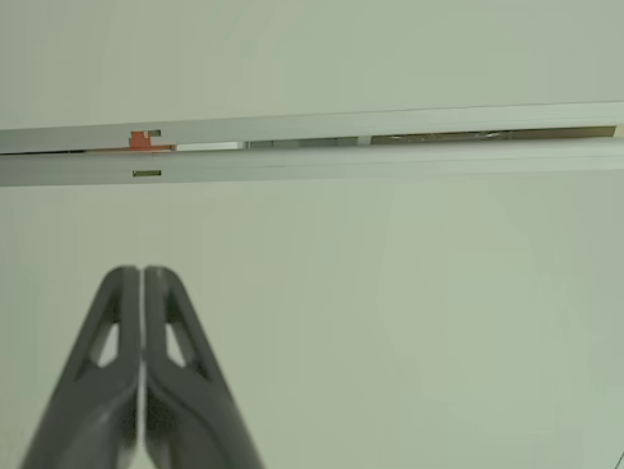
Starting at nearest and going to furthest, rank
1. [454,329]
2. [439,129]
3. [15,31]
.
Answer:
1. [15,31]
2. [439,129]
3. [454,329]

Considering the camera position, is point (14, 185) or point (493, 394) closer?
point (14, 185)

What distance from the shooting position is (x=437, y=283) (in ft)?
2.843

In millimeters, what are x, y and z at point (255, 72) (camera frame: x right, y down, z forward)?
(-60, -175, 683)

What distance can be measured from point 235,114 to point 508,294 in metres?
0.430

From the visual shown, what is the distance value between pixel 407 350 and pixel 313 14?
0.480 m

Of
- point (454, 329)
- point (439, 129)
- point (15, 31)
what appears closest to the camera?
point (15, 31)

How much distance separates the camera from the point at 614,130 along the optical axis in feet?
2.558

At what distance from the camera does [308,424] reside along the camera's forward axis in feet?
3.196

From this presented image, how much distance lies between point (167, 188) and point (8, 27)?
261 mm

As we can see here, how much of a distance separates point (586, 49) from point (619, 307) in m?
0.367

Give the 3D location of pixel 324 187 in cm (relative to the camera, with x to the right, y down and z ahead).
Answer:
(1.3, -5.6, 77.4)

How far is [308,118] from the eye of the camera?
2.340ft

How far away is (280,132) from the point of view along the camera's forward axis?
2.372 feet

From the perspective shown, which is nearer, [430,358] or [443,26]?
[443,26]

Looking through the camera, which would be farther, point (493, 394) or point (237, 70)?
point (493, 394)

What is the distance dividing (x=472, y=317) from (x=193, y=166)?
1.389ft

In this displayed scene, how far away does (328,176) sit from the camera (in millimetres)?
764

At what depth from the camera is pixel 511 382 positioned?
3.191ft

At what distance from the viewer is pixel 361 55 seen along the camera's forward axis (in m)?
0.686

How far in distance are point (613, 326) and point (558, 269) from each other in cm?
13.2

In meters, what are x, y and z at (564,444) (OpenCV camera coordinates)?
(0.365, 0.314, 1.053)

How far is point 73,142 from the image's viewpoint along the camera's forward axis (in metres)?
0.697
